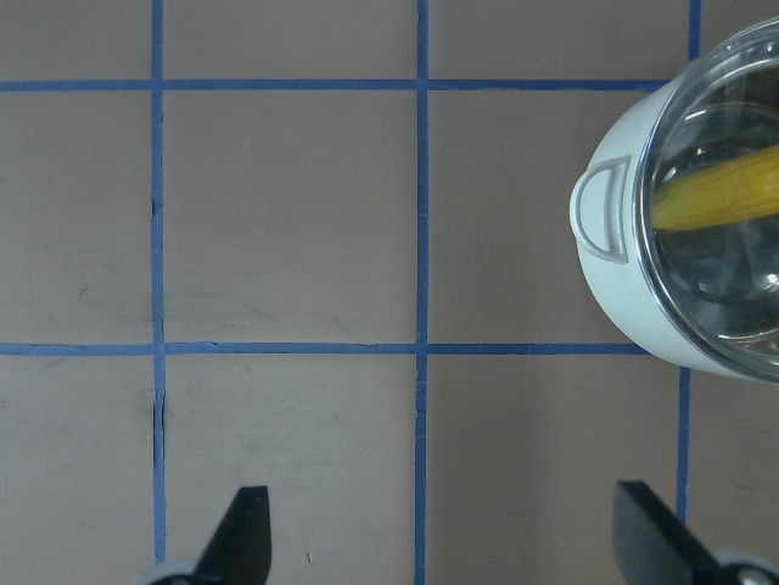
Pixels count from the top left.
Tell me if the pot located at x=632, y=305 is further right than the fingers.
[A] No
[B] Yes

[B]

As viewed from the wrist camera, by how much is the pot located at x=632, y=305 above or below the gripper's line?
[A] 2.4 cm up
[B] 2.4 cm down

[A]

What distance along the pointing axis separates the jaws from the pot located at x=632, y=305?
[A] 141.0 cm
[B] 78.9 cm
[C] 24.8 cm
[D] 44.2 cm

[C]

